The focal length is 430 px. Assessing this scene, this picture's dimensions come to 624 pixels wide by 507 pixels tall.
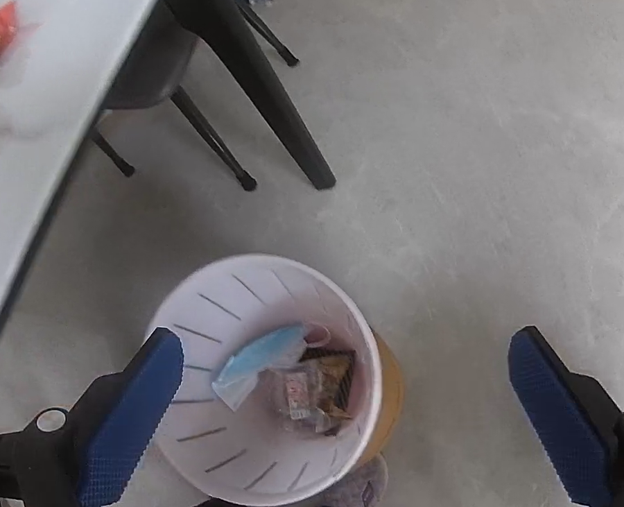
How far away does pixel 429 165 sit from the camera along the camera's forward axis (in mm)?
988

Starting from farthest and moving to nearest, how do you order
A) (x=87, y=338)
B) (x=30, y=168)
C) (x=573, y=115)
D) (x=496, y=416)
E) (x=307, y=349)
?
(x=87, y=338) → (x=573, y=115) → (x=496, y=416) → (x=307, y=349) → (x=30, y=168)

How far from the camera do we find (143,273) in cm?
108.3

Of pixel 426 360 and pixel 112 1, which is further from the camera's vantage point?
pixel 426 360

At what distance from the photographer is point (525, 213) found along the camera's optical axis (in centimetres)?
89.6

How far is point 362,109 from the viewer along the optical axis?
1.079 meters

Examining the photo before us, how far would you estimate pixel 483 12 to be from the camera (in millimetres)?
1099

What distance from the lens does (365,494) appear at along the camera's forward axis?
76.3 cm

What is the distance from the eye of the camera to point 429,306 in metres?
0.889

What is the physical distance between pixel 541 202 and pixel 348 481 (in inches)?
29.61

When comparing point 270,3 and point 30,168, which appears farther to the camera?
point 270,3

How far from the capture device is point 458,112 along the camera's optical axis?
3.325 feet

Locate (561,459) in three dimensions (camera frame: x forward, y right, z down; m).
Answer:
(0.074, 0.053, 0.047)

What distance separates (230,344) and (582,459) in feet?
1.727

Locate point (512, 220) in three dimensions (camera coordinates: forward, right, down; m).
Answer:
(0.899, 0.455, -0.069)

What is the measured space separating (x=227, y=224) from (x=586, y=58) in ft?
3.715

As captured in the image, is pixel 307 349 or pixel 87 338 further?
pixel 87 338

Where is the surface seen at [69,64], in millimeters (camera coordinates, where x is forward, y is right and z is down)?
(280, -199, -145)

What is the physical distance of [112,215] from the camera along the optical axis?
117.0 centimetres

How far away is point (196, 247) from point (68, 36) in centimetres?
79.2

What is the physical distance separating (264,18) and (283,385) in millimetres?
1220

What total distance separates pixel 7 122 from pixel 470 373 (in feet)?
2.876

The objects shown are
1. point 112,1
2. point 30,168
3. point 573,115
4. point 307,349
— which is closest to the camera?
point 30,168
